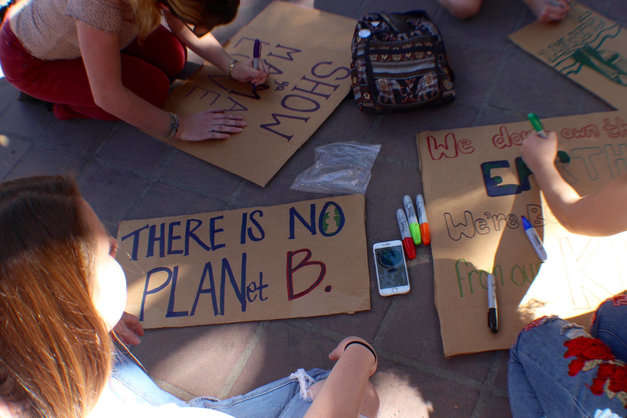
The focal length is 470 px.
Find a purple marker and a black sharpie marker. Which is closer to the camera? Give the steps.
Purple marker: pixel (256, 56), depth ≈ 135.4 cm
Black sharpie marker: pixel (492, 305), depth ≈ 97.2 cm
Depths: 97.2 < 135.4
Closer to the camera: black sharpie marker
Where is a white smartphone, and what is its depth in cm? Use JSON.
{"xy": [390, 268], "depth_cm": 106.6}
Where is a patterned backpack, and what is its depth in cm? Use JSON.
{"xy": [399, 64], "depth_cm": 121.3}
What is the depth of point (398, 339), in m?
1.019
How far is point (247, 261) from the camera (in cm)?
111.4
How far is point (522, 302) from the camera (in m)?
0.982
